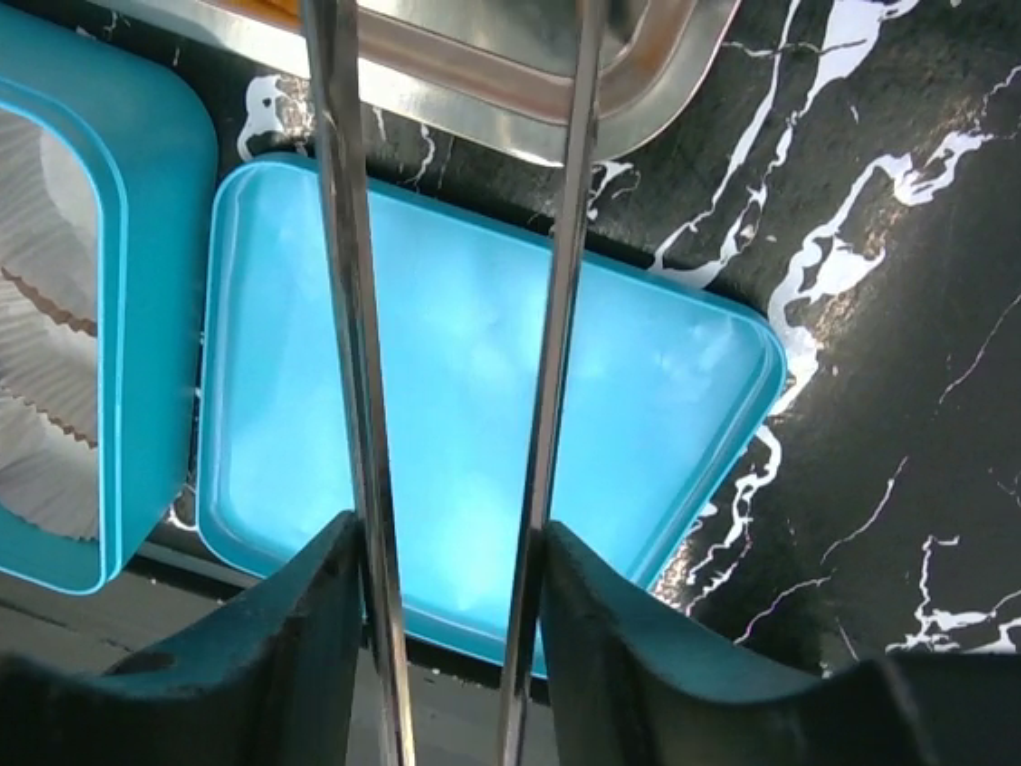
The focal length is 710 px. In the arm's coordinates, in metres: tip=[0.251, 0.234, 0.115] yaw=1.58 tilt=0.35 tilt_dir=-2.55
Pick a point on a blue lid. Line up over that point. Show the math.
Blue lid: pixel (676, 370)
Going straight down, the gripper lands at: (515, 329)
Offset right in the picture ≈ 0.053 m
Offset up in the picture ≈ -0.010 m
Picture right, in the arm's axes = (cos(yaw), sin(yaw)) = (cos(1.58), sin(1.58)) = (-0.009, 1.000)
Picture up, in the arm's axes = (-sin(yaw), cos(yaw)) = (-1.000, -0.009)
Move = offset right × picture right + offset up × picture up = 0.053 × (-0.009, 1.000) + (-0.010) × (-1.000, -0.009) = (0.010, 0.053) m
Goal = tip + move = (0.251, 0.234) + (0.010, 0.053) = (0.261, 0.287) m
Distance to move = √(0.010² + 0.053²) = 0.054 m
Lined up before the move (within 0.02 m)? 0.054 ≥ 0.02, so no
